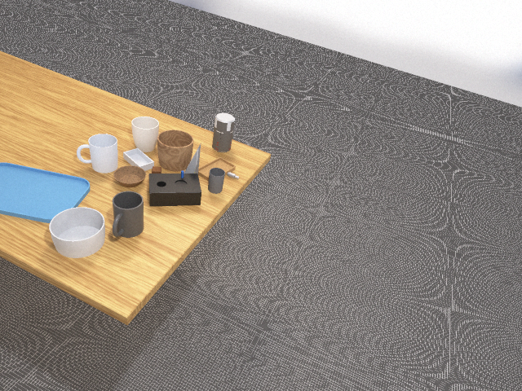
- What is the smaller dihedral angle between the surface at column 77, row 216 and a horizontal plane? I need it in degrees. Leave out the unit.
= 87
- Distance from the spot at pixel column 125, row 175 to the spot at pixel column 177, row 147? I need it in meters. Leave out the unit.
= 0.172
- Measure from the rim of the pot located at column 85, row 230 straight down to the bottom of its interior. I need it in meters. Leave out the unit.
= 0.055
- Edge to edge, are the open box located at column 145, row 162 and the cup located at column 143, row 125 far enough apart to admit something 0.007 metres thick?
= yep
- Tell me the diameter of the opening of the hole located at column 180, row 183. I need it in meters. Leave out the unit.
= 0.033
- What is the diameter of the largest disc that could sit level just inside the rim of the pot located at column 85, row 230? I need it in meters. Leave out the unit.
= 0.108
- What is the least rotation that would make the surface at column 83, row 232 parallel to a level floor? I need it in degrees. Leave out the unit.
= 0
